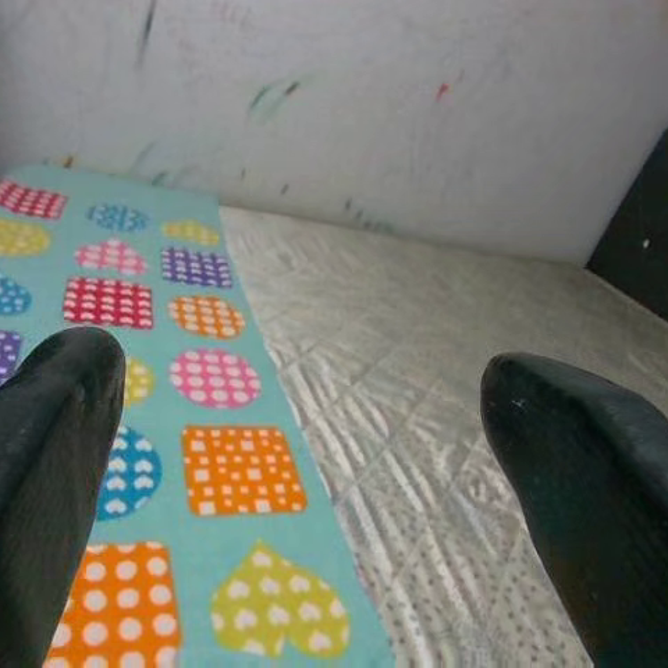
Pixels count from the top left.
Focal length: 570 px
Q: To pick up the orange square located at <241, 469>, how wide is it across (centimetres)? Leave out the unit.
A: 13.3
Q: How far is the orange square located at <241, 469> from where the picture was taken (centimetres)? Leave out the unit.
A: 66.4
